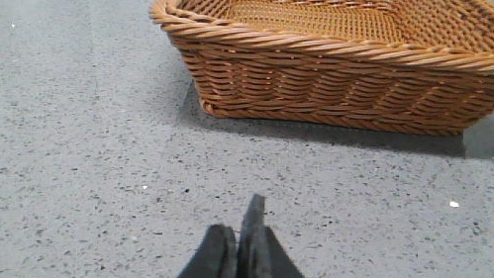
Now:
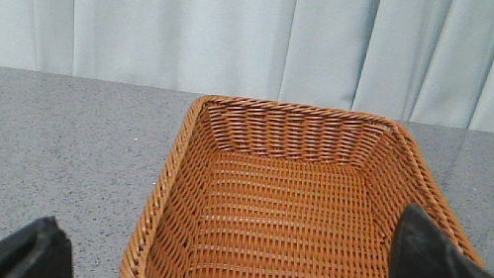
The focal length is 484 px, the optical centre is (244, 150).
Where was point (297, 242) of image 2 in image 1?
hidden
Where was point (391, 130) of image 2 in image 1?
out of view
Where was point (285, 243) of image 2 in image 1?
hidden
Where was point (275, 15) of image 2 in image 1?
out of view
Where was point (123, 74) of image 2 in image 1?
out of view
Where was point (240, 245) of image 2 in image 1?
hidden
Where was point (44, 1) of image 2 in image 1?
out of view
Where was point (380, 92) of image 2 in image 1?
out of view
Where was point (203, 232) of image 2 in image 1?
hidden
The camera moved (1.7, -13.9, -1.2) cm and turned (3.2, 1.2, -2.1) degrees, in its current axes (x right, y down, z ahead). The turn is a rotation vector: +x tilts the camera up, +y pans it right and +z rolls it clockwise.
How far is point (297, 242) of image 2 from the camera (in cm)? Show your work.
Same point in image 1: hidden, so can't triangulate
Depth by eye ≈ 42.7 cm
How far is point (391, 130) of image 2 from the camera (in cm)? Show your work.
Same point in image 1: out of view, so can't triangulate
Depth by eye ≈ 54.7 cm
